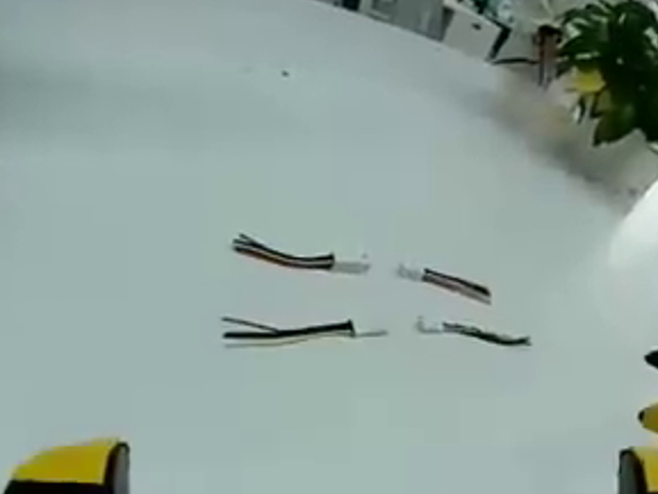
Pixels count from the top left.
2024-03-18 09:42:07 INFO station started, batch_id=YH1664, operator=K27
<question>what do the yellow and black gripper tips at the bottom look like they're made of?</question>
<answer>probably plastic or rubber</answer>
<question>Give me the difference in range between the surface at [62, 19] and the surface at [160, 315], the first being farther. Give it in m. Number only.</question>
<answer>0.243</answer>
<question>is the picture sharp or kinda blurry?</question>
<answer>kinda blurry and low-res</answer>
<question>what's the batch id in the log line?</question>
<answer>YH1664</answer>
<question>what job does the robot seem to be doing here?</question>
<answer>probably handling or connecting small wires</answer>
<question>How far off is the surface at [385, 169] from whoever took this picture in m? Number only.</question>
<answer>0.468</answer>
